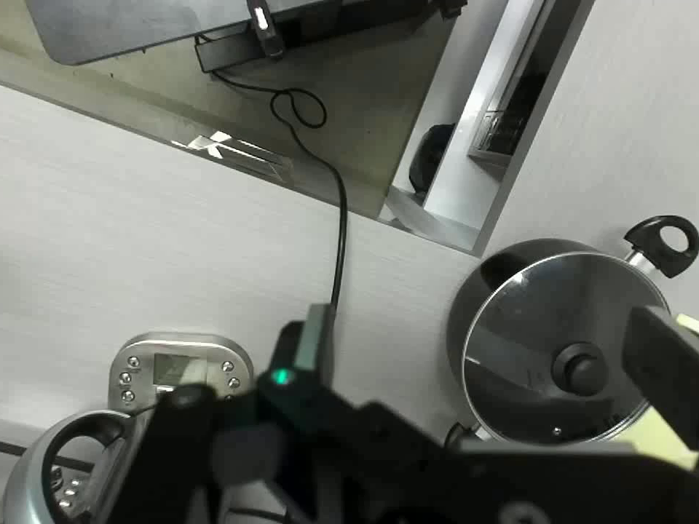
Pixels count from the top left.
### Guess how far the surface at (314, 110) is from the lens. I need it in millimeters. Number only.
1559

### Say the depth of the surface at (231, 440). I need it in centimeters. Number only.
10.9

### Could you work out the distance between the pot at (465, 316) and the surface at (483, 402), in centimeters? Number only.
12.4

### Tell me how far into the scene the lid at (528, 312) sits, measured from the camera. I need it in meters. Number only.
0.617

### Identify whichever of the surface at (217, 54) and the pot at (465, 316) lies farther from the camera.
surface at (217, 54)

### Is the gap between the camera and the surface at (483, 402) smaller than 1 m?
Yes.

